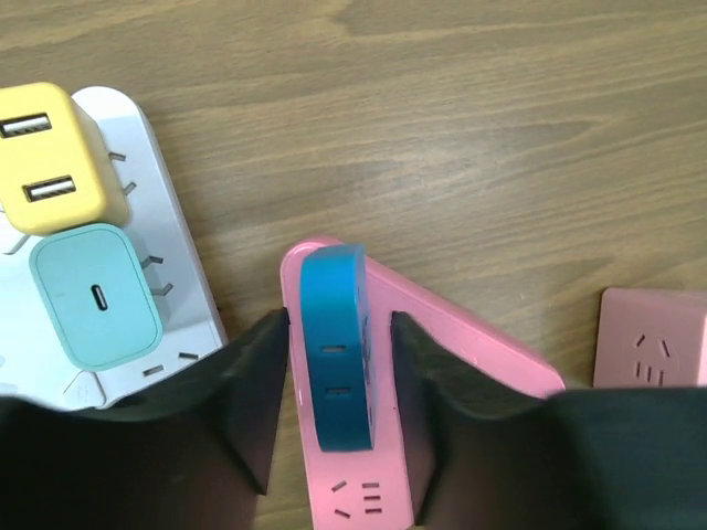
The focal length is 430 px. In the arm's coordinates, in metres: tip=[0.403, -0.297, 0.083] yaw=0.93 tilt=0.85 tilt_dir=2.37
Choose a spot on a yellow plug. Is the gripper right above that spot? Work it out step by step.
Yellow plug: pixel (60, 184)
Spot straight below the gripper: (339, 318)
Gap right in the image ≈ -0.081 m
Gap up in the image ≈ 0.043 m
Image right, in the arm's axes = (cos(yaw), sin(yaw)) = (cos(0.93), sin(0.93)) = (0.598, 0.802)
Image up, in the arm's axes = (-sin(yaw), cos(yaw)) = (-0.802, 0.598)
Move = gap right × image right + gap up × image up = -0.081 × (0.598, 0.802) + 0.043 × (-0.802, 0.598) = (-0.083, -0.039) m
Goal = tip + move = (0.403, -0.297) + (-0.083, -0.039) = (0.320, -0.336) m
Distance to move = √((-0.083)² + (-0.039)²) = 0.092 m
Lined up (within 0.02 m)? 0.092 ≥ 0.02, so no
